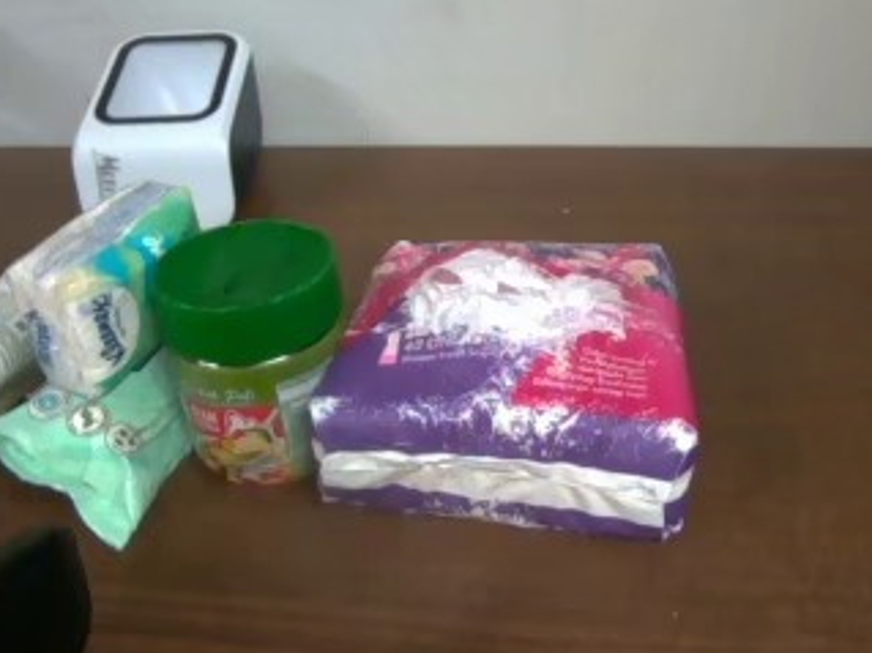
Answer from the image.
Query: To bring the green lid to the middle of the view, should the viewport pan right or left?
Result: left
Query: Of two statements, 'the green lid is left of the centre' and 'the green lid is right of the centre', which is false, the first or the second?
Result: the second
